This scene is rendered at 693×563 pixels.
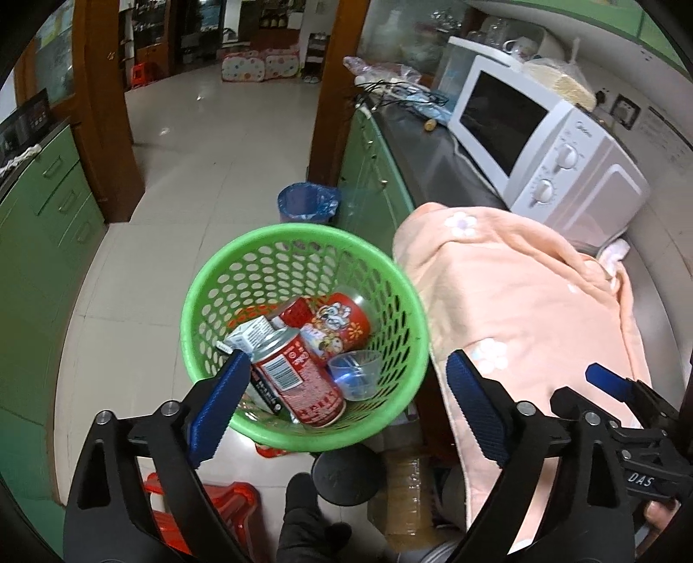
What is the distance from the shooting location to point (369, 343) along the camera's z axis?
39.3cm

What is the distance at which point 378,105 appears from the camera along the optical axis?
63.3 centimetres

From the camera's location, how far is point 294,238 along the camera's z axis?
34.7 cm

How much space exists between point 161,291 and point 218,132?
1539 mm

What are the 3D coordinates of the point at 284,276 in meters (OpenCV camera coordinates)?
(-0.098, -0.005, 0.395)

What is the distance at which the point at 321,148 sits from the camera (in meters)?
1.041

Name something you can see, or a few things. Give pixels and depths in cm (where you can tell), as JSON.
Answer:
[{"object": "small white carton", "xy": [250, 336], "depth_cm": 29.4}, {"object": "red drink can", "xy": [299, 381], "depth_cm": 25.4}, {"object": "white microwave oven", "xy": [549, 151], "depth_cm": 29.4}, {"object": "clear plastic cup", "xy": [355, 373]}, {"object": "green perforated basket", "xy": [303, 337]}, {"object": "blue-lined bin", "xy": [308, 204], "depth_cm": 118.9}]

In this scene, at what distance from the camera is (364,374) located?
0.342m

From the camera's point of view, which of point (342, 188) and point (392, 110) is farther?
point (342, 188)

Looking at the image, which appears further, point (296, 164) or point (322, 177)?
point (296, 164)

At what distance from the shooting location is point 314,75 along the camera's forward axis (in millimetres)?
3140

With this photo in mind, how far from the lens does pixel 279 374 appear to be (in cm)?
25.0

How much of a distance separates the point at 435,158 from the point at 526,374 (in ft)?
1.454

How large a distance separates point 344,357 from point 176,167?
73.11 inches

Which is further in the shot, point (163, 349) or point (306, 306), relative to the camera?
point (163, 349)

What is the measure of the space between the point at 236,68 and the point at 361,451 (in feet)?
13.891

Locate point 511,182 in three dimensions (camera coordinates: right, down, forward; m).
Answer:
(0.293, -0.176, 0.394)

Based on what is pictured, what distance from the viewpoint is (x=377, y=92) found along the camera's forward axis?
0.674m
